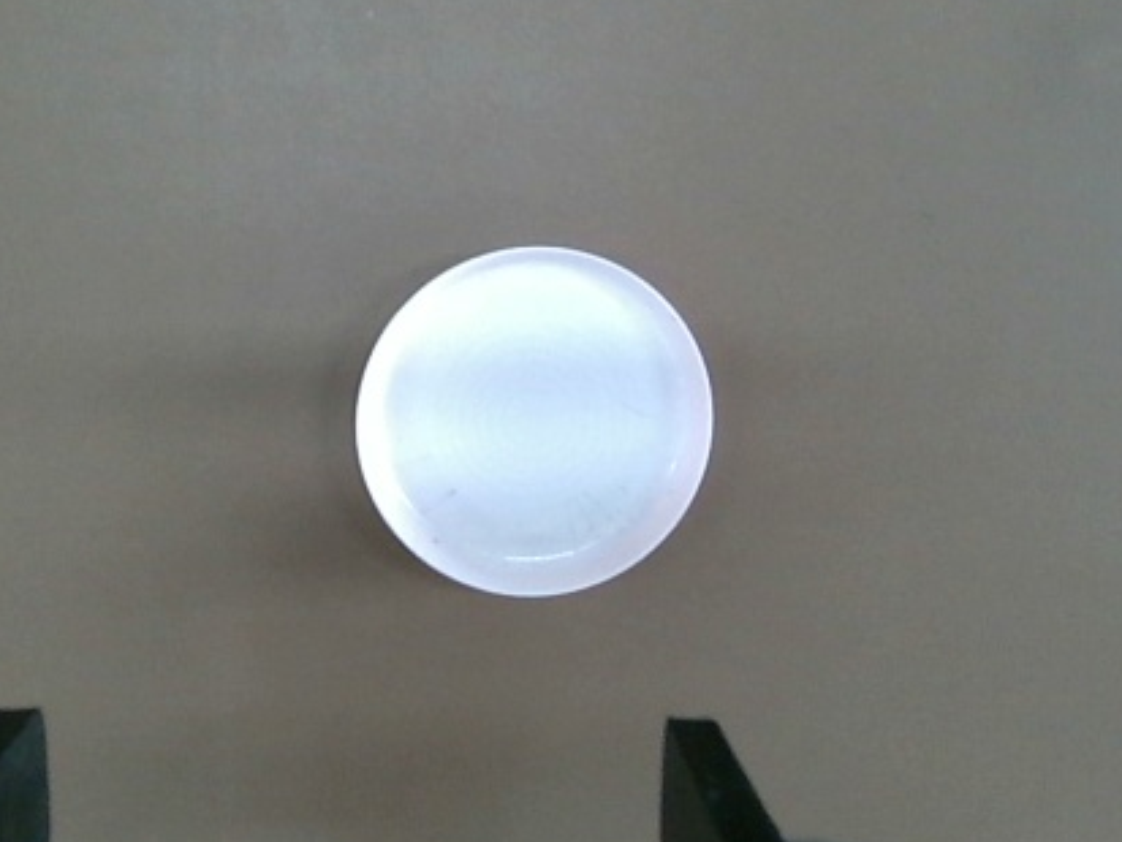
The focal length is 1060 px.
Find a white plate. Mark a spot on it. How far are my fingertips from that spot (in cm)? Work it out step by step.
Where the fingertips would meet: at (364, 743), depth ≈ 16.4 cm
White plate: at (539, 408), depth ≈ 56.1 cm
Ahead = object depth - fingertip depth = 56.1 - 16.4 = 39.7 cm
Right of the fingertips ≈ 6.7 cm
Down from the fingertips ≈ -3.4 cm
Total distance = √(ahead² + right² + down²) = √(39.7² + 6.7² + (-3.4)²) = 40.4 cm
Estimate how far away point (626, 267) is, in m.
0.553
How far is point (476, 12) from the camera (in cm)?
53.0
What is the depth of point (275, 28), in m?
0.528
